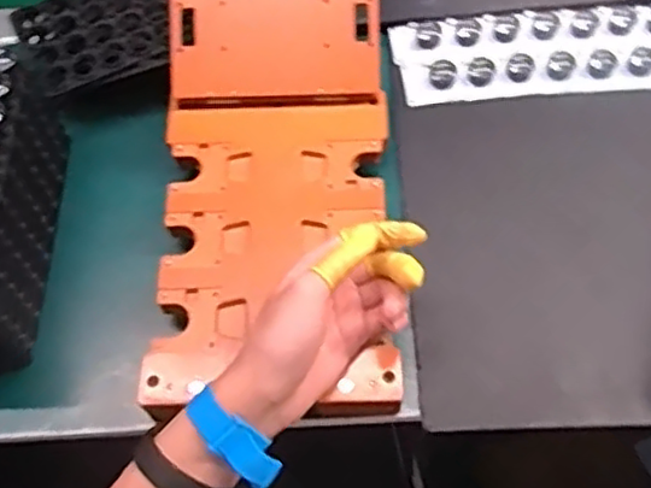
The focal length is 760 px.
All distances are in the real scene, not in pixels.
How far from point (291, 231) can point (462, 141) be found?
0.566ft

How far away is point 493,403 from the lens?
53.4 cm

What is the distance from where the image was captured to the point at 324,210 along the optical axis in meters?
0.558

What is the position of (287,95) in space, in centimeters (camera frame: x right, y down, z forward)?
(-3.0, -11.6, 58.8)

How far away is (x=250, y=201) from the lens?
0.564 m

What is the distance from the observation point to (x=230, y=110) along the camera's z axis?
592mm

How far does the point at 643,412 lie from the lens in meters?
0.519

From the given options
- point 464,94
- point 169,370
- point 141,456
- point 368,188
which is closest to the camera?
point 141,456

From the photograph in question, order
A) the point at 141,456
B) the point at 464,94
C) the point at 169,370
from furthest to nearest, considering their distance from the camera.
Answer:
the point at 464,94 > the point at 169,370 > the point at 141,456

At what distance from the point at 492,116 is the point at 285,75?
0.177 m

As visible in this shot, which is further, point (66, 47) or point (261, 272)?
point (66, 47)

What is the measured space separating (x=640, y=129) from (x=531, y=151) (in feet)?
0.298

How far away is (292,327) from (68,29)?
0.331m

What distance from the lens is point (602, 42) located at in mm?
649

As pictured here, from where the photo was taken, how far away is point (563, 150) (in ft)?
2.028

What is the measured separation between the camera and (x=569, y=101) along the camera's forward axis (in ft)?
2.067

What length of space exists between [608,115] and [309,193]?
0.262 metres

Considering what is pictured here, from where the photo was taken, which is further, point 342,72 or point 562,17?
point 562,17

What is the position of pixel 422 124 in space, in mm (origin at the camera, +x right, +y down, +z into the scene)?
(80, -99, 628)

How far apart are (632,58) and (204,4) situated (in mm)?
360

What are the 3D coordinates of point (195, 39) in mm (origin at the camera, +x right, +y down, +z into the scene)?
(-101, -160, 585)

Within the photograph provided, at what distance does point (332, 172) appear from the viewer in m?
0.571

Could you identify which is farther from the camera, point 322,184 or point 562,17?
point 562,17
